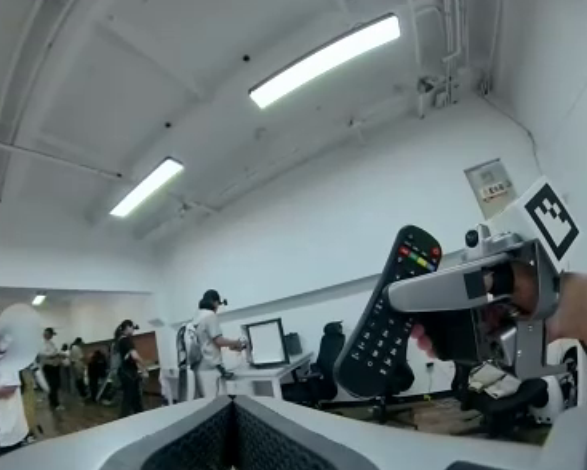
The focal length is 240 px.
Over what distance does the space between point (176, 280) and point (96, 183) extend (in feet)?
6.611

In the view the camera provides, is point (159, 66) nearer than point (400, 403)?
Yes

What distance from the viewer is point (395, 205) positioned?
109.18 inches

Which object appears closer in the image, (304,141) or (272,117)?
(272,117)

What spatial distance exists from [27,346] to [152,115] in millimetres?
2590

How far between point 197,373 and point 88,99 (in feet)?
9.521

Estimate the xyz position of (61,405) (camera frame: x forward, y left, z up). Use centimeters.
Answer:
(265.0, 455.9, -338.5)

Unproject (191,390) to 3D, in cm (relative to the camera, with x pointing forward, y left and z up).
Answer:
(181.9, 90.8, -146.2)

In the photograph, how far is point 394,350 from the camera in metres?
0.179

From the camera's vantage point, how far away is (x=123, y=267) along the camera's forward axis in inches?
130.59

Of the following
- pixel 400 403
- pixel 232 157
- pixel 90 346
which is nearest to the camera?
pixel 400 403

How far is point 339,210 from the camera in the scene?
298.5 centimetres

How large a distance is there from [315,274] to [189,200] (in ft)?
6.339

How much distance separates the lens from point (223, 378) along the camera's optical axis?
2003mm

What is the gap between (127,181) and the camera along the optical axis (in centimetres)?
233.0

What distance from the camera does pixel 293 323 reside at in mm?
2999

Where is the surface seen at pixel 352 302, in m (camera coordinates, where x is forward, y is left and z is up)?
(2.823, -0.716, -0.780)

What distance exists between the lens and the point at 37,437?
1.320 meters

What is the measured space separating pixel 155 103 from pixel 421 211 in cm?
298.4

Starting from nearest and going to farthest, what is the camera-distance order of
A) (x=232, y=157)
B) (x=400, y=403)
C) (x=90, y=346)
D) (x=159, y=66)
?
(x=159, y=66)
(x=400, y=403)
(x=232, y=157)
(x=90, y=346)

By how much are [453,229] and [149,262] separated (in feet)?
14.845

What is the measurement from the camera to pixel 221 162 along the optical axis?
307.3cm

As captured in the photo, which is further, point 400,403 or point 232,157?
point 232,157
